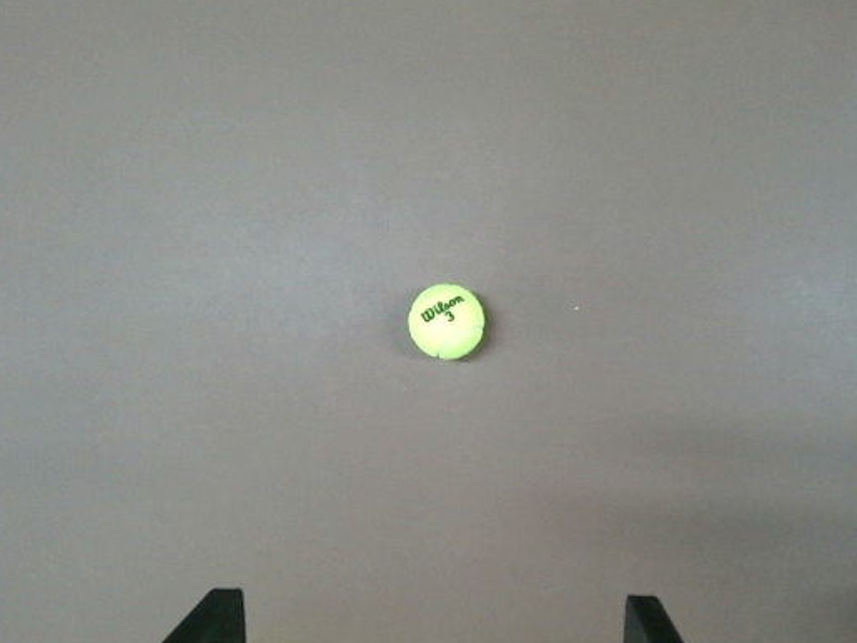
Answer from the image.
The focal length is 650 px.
To grasp the ball at (446, 317), the gripper must open about 68 millimeters.
The range from the camera to the ball at (446, 317) is 565 millimeters.
